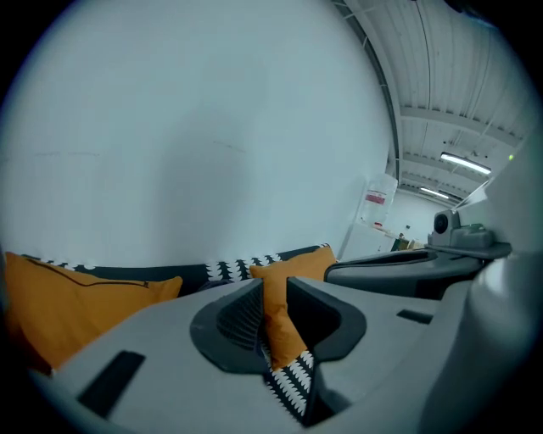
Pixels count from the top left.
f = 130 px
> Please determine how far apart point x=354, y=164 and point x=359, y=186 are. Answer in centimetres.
About 28.5 cm
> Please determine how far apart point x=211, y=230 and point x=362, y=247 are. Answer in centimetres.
About 128.1 cm
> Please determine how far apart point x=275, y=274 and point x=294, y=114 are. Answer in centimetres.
About 58.8 cm
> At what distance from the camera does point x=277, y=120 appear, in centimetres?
About 38.5 cm
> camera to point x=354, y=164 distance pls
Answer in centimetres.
About 85.5 cm
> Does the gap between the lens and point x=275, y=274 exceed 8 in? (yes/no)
Yes
